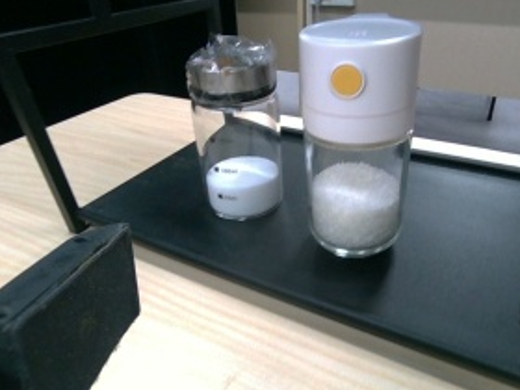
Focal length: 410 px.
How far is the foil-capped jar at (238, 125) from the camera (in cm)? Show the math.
Physical size ≈ 5.4 cm
Edges: (196, 130), (279, 122)
Size in the image = √((279 - 196)² + (130 - 122)²) = 83 px
Distance from the camera = focal length × physical size / size in the image = 410 × 5.4 / 83 = 26.7 cm
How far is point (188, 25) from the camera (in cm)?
120.0
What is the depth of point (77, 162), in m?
0.403
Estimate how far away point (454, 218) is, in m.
0.284
